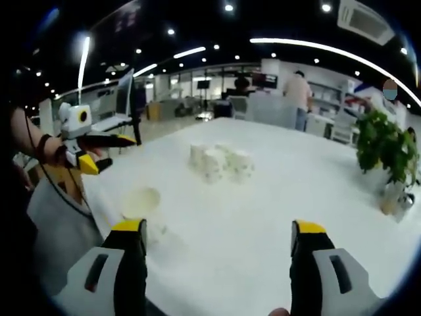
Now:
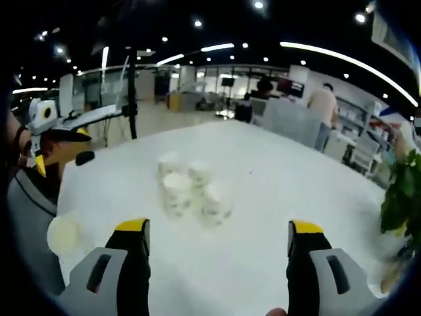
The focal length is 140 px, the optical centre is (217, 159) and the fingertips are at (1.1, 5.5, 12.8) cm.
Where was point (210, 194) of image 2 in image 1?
[239, 154]
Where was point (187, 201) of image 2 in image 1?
[223, 165]
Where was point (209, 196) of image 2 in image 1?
[240, 155]
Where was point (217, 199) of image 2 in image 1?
[245, 155]
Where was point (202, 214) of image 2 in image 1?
[236, 172]
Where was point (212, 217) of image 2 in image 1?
[244, 171]
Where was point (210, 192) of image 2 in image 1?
[240, 153]
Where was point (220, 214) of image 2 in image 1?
[249, 168]
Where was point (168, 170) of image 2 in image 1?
[201, 150]
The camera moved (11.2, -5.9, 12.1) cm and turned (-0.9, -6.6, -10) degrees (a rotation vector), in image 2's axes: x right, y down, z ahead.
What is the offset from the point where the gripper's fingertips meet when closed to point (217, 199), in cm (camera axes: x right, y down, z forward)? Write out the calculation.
In image 1: (245, 155)
Lens distortion: small
With the camera's turn undone = (245, 155) rotated by (0.9, 6.6, 10) degrees = (263, 159)
Parallax in x = 263 − 217 = 46 px
Pixels from centre = 263 − 217 = 46 px
Depth = (focal length × move right − pixels from centre × move ahead) ÷ parallax = (140 × 11.2 − 46 × 12.1) ÷ 46 = (1568 − 556.6) ÷ 46 = 1011.4 ÷ 46 = 22.0 cm
Right of the camera = (x − centre x) × depth ÷ focal length = (217 − 217) × 22.0 ÷ 140 = 0.0 cm
Down from the camera = (y − centre y) × depth ÷ focal length = (199 − 159) × 22.0 ÷ 140 = 6.3 cm
Offset = (right, down, depth) − fingertips = (0.0, 6.3, 22.0) − (1.1, 5.5, 12.8) = (-1.1, 0.8, 9.2) cm
Between the fingers? no
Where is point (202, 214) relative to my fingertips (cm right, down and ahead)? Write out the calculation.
In image 1: (236, 172)
Lens distortion: small
With the camera's turn undone = (236, 172) rotated by (0.9, 6.6, 10) degrees = (250, 175)
Parallax in x = 250 − 202 = 48 px
Pixels from centre = 250 − 217 = 33 px
Depth = (focal length × move right − pixels from centre × move ahead) ÷ parallax = (140 × 11.2 − 33 × 12.1) ÷ 48 = (1568 − 399.3) ÷ 48 = 1168.7 ÷ 48 = 24.3 cm
Right of the camera ≈ -2.7 cm
Down from the camera ≈ 10.2 cm
Offset = (right, down, depth) − fingertips = (-2.7, 10.2, 24.3) − (1.1, 5.5, 12.8) = (-3.8, 4.7, 11.5) cm
Between the fingers? no
